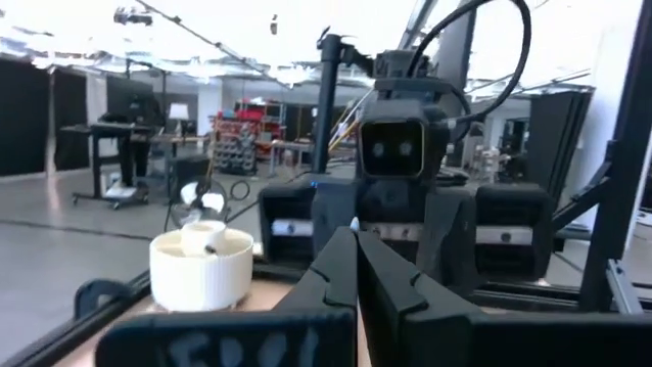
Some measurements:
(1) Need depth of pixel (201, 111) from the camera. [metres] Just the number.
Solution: 5.06
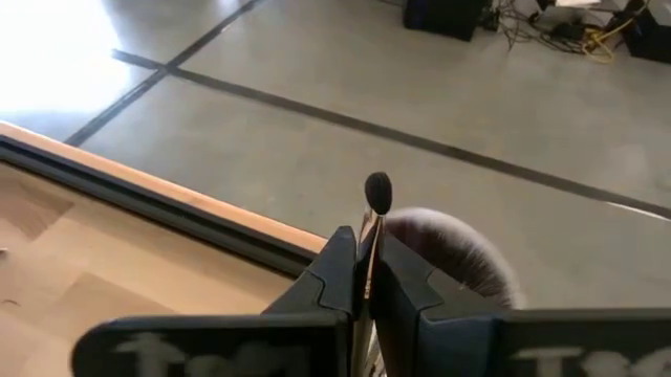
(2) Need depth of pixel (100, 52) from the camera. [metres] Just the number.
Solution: 1.88
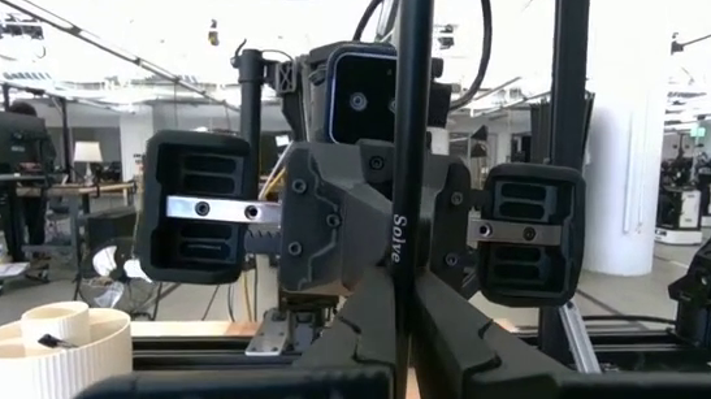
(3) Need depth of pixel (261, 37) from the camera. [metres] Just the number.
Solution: 4.64
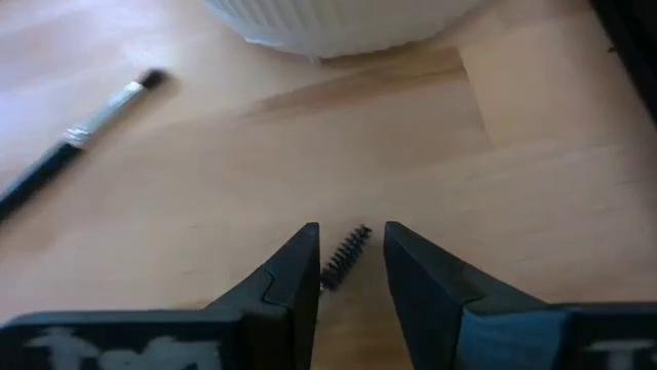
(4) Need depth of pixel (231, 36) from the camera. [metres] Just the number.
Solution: 0.14
